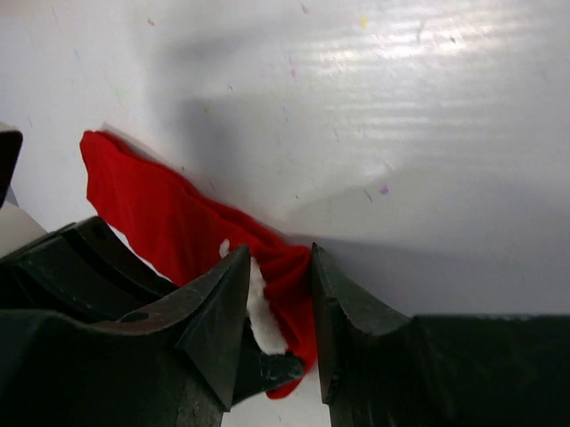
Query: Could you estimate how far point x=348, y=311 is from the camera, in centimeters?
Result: Approximately 8.1 cm.
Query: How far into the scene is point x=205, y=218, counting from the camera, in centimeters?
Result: Looks like 18.5 cm.
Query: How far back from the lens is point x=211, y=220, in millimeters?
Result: About 182 mm from the camera.
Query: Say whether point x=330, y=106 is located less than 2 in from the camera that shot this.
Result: no
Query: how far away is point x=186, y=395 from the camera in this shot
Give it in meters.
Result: Its depth is about 0.070 m.
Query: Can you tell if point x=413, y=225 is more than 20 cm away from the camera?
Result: no
